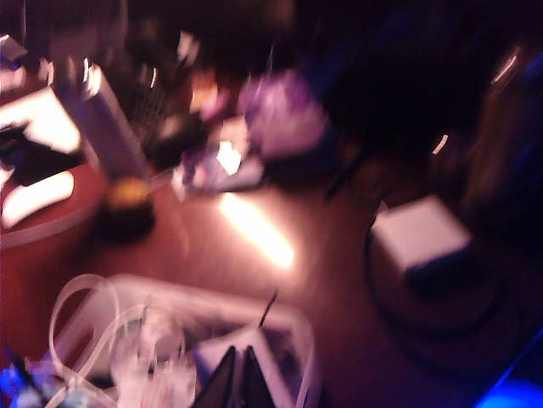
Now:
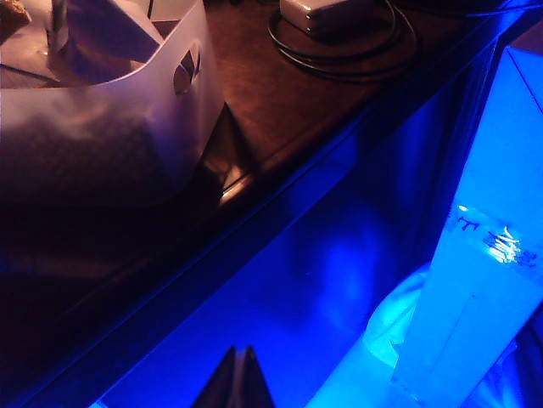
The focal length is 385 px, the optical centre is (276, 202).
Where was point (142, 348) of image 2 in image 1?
out of view
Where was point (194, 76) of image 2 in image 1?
out of view
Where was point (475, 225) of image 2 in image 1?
out of view
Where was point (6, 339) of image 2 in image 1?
out of view
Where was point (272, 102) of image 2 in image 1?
[366, 394]
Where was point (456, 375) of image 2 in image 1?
out of view
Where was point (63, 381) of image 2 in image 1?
out of view
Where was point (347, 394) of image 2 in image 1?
out of view
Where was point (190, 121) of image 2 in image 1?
out of view
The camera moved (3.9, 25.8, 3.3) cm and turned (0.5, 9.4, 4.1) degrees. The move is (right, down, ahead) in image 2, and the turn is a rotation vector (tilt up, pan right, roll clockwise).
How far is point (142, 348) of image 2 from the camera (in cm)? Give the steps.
Match in image 1: out of view, so can't triangulate
Depth by eye ≈ 23.0 cm
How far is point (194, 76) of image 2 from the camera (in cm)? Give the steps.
Match in image 1: out of view, so can't triangulate
Depth by eye ≈ 25.6 cm
